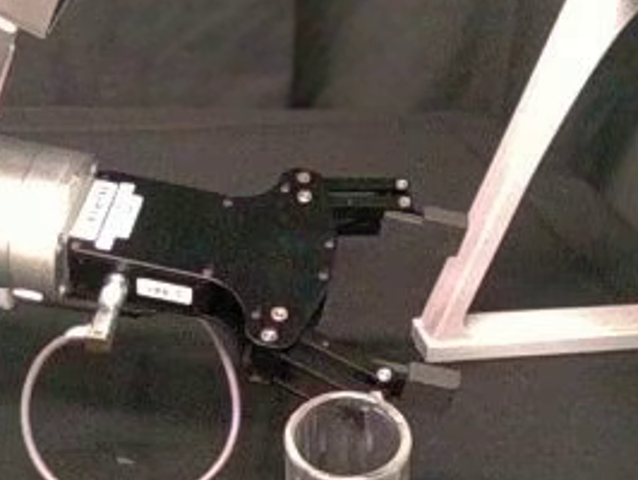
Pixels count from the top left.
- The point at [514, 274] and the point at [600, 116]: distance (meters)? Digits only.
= 0.343
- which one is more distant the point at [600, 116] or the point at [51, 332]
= point at [600, 116]
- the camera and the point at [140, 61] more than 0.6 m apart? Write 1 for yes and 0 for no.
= 1
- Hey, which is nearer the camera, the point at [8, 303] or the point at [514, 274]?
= point at [8, 303]
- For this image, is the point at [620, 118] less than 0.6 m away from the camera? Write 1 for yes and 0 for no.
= 0
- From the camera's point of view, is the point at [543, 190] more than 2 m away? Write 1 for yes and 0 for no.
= 0
